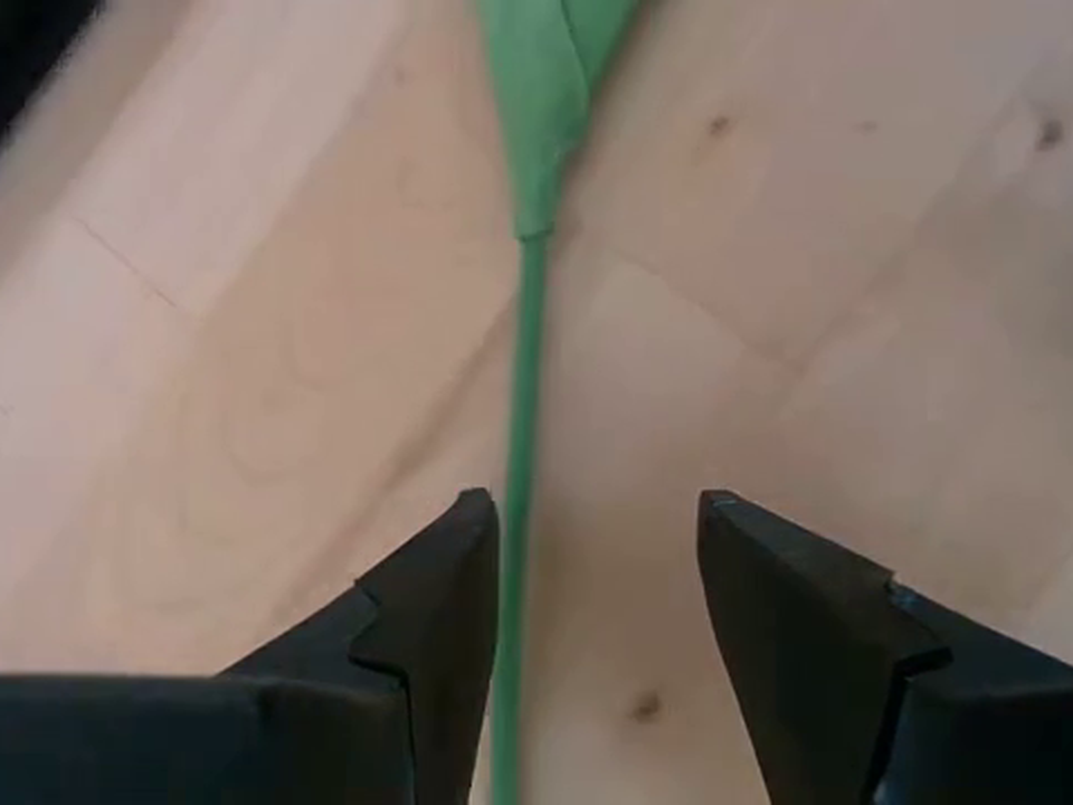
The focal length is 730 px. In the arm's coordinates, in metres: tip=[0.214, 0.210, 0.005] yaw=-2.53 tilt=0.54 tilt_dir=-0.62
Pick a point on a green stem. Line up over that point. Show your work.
Green stem: pixel (526, 381)
Where the gripper would land: (605, 535)
Gap right in the image: about -0.012 m
Gap up in the image: about 0.026 m
Image right, in the arm's axes = (cos(yaw), sin(yaw)) = (cos(-2.53), sin(-2.53)) = (-0.819, -0.574)
Image up, in the arm's axes = (-sin(yaw), cos(yaw)) = (0.574, -0.819)
Move = gap right * image right + gap up * image up = -0.012 * (-0.819, -0.574) + 0.026 * (0.574, -0.819) = (0.025, -0.014) m
Target = tip + move = (0.214, 0.210) + (0.025, -0.014) = (0.239, 0.196) m
Length of the move = sqrt(0.025^2 + (-0.014)^2) = 0.029 m
Lined up to begin with (within 0.02 m)? 0.029 >= 0.02, so no
